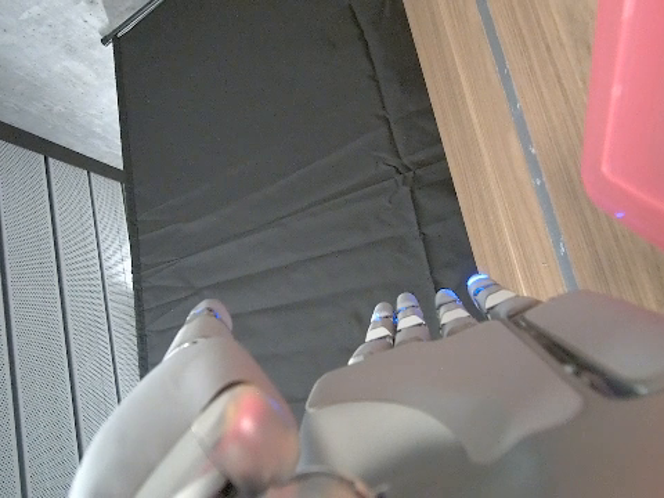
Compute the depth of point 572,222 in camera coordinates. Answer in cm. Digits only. 21.4
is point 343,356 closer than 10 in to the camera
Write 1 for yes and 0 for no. 0
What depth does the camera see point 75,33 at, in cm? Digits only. 103.2
